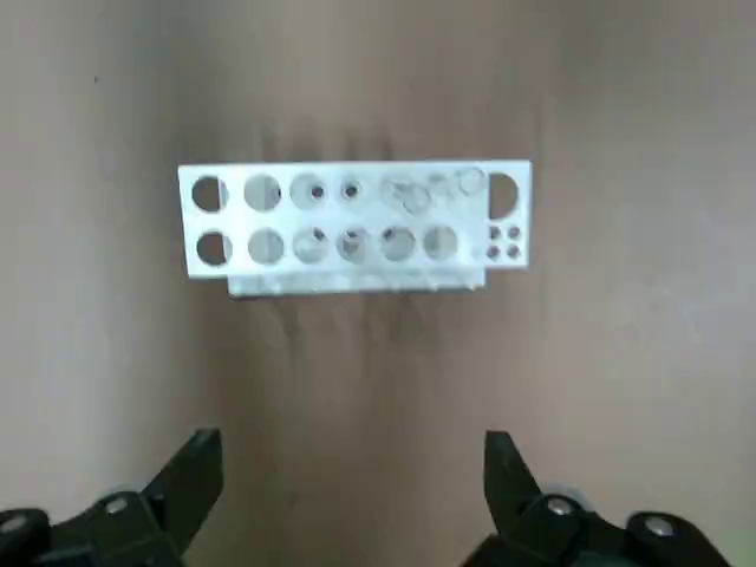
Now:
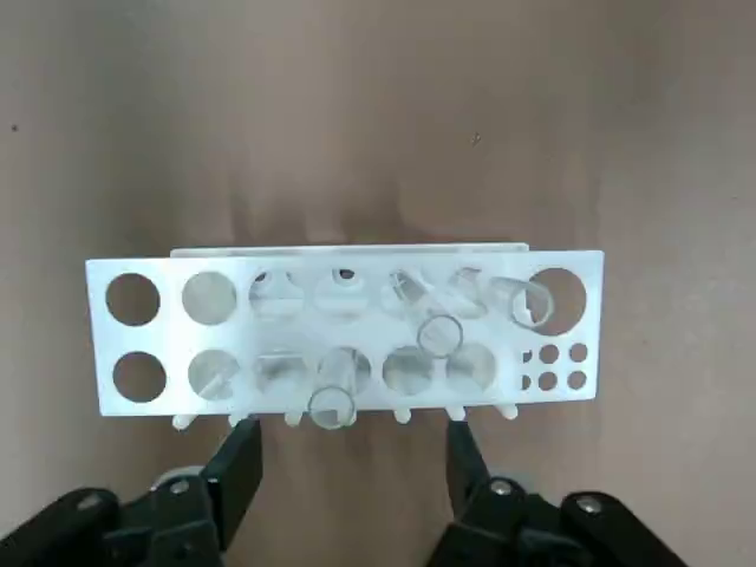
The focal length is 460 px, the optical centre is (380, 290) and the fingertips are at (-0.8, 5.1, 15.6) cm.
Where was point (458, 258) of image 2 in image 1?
[430, 168]
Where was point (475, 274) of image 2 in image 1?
[442, 181]
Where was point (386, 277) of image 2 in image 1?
[383, 180]
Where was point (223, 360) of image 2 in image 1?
[271, 239]
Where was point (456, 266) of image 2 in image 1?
[429, 173]
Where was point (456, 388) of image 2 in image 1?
[431, 256]
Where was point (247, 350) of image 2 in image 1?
[288, 228]
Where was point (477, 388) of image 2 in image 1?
[445, 257]
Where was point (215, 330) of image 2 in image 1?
[266, 214]
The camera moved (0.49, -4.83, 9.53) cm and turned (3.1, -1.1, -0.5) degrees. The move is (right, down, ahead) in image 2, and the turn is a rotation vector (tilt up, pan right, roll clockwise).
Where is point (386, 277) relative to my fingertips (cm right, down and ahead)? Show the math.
In image 1: (383, 180)
Lens distortion: small
Corrected for the turn = (383, 180) rotated by (-3.1, 1.1, 0.5) degrees = (393, 206)
Parallax in y = 206 - 277 = -71 px
Pixels from centre = 206 - 290 = -84 px
Depth = (focal length * move down - pixels from centre * move ahead) / parallax = (460 * (-4.83) - (-84) * 9.53) / (-71) = (-2221.8 - (-800.52)) / (-71) = -1421.28 / (-71) = 20.0 cm
Right of the camera = (x - centre x) * depth / focal length = (386 - 380) * 20.0 / 460 = 0.3 cm
Down from the camera = (y - centre y) * depth / focal length = (277 - 290) * 20.0 / 460 = -0.6 cm
From the fingertips = (right, down, depth) - fingertips = (0.3, -0.6, 20.0) - (-0.8, 5.1, 15.6) = (1.1, -5.7, 4.4) cm
If I closed now, would that point be between the fingertips? no
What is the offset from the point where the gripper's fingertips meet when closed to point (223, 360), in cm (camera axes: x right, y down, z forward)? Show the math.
In image 1: (271, 239)
Lens distortion: small
Corrected for the turn = (271, 239) rotated by (-3.1, 1.1, 0.5) degrees = (281, 263)
Parallax in y = 263 - 360 = -97 px
Pixels from centre = 263 - 290 = -27 px
Depth = (focal length * move down - pixels from centre * move ahead) / parallax = (460 * (-4.83) - (-27) * 9.53) / (-97) = (-2221.8 - (-257.31)) / (-97) = -1964.49 / (-97) = 20.3 cm
Right of the camera = (x - centre x) * depth / focal length = (223 - 380) * 20.3 / 460 = -6.9 cm
Down from the camera = (y - centre y) * depth / focal length = (360 - 290) * 20.3 / 460 = 3.1 cm
From the fingertips = (right, down, depth) - fingertips = (-6.9, 3.1, 20.3) - (-0.8, 5.1, 15.6) = (-6.1, -2.0, 4.7) cm
If I closed now, would that point be between the fingertips? no
